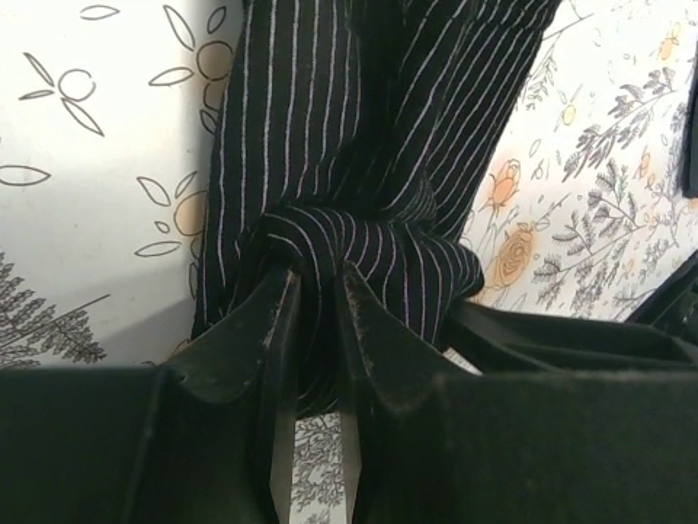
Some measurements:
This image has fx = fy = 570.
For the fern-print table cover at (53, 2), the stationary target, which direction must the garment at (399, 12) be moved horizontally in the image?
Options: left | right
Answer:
left
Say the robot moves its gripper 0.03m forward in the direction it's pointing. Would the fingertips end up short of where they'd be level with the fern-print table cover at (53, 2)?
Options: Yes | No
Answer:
No
